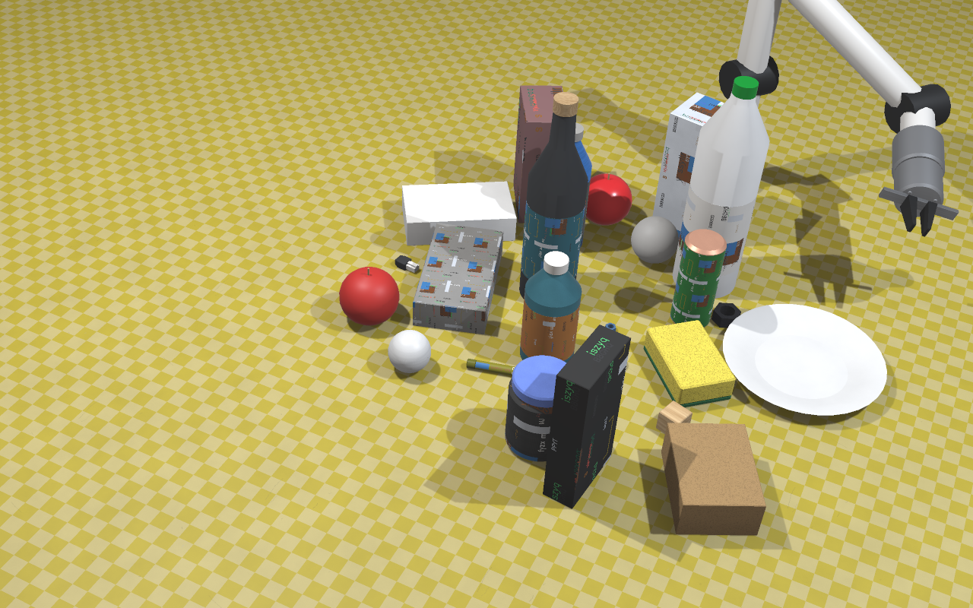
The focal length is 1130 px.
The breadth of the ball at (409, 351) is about 5 centimeters.
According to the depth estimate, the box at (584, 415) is 116 centimeters from the camera.
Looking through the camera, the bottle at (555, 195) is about 140 centimeters away.
